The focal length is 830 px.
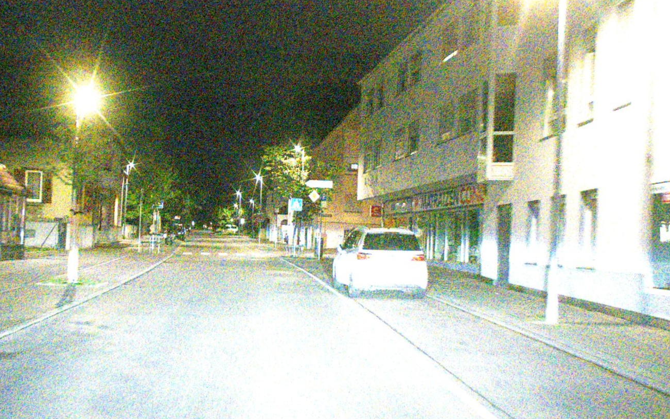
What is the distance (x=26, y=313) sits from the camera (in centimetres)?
1401

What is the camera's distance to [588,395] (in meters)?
8.15

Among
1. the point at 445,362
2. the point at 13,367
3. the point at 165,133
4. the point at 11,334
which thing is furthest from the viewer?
the point at 165,133

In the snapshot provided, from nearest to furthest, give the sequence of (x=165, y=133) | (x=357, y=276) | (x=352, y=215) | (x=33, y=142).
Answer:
(x=357, y=276)
(x=33, y=142)
(x=165, y=133)
(x=352, y=215)

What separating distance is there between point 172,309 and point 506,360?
7.47 metres

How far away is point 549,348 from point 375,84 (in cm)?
3337

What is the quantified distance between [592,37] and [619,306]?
221 inches

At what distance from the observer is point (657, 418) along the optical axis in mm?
7166

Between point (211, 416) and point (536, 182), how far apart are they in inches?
608

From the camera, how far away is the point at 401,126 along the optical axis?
123 ft

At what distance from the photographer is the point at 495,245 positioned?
24890 millimetres

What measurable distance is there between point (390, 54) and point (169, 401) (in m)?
33.4

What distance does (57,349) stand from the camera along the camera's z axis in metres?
10.4

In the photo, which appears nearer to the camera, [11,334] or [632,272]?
[11,334]

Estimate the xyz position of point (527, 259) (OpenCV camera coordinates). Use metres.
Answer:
(4.90, 1.22, 21.43)

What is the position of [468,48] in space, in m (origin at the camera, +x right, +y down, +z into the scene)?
(4.56, -5.24, 28.87)

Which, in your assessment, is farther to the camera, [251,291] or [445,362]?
[251,291]

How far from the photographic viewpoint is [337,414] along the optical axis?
23.3ft

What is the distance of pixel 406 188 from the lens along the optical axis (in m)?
36.4

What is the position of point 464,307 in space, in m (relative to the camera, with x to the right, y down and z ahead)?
(2.61, 1.88, 16.91)

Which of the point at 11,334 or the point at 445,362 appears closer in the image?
the point at 445,362

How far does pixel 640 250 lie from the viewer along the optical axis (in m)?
14.7

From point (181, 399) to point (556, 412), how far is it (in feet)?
11.0
